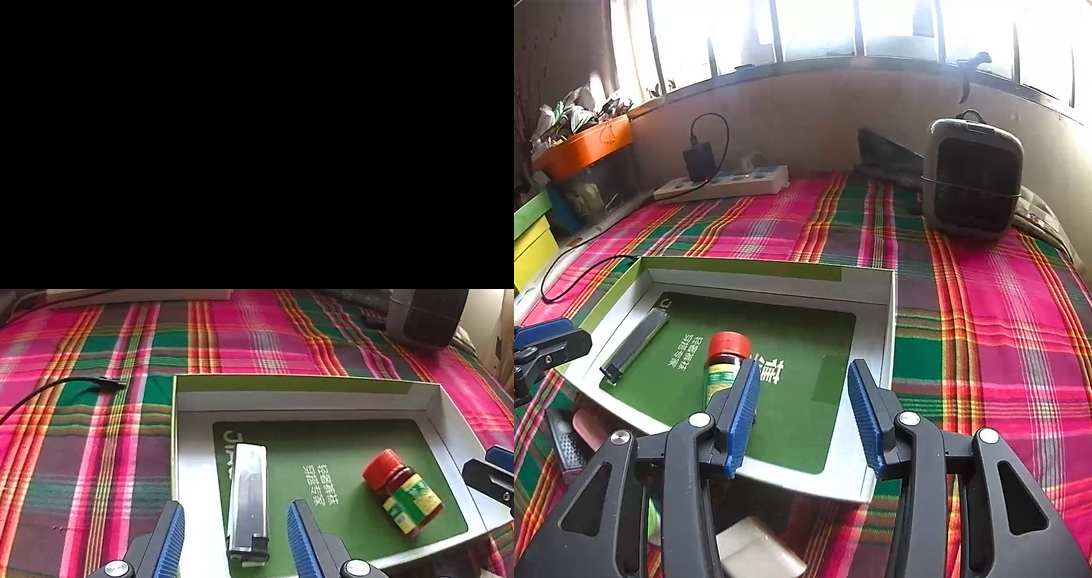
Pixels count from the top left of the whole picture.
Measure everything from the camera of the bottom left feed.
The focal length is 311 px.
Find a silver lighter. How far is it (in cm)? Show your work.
Pixel: (247, 499)
Opposite edges: (229, 505), (267, 505)
Span in the image = 267 - 229 = 38 px
Actual span: about 2.2 cm
Distance from the camera = focal length * actual span / span in the image = 311 * 2.2 / 38 = 18.0 cm
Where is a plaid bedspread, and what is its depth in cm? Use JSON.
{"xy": [33, 469], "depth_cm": 18.2}
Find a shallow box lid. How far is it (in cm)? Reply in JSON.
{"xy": [305, 389], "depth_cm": 23.1}
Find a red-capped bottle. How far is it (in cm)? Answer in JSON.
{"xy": [403, 493], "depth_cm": 17.2}
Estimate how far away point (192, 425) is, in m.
0.22
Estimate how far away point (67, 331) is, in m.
0.31
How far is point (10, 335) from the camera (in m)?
0.30
